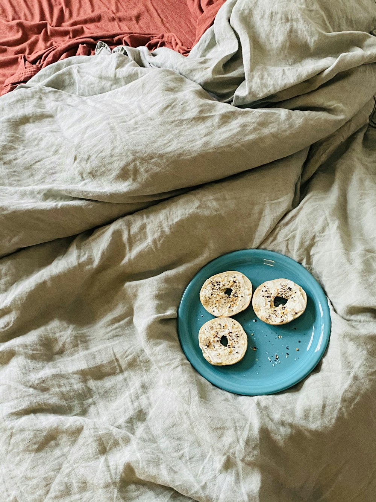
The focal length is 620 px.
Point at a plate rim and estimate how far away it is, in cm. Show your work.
Position in the image: (319, 300)
Opposite edges: (182, 292), (328, 339)
Apparent span = √((328 − 182)² + (339 − 292)²) = 153 px
Physical span ≈ 26.2 cm
Depth = focal length × physical span / apparent span = 620 × 26.2 / 153 = 106.2 cm
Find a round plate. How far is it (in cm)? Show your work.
Position in the image: (261, 335)
Opposite edges: (186, 289), (319, 359)
Apparent span = √((319 − 186)² + (359 − 289)²) = 150 px
Physical span ≈ 26.1 cm
Depth = focal length × physical span / apparent span = 620 × 26.1 / 150 = 107.9 cm
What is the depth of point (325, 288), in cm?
108.6
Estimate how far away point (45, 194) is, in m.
1.159
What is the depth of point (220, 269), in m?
1.147
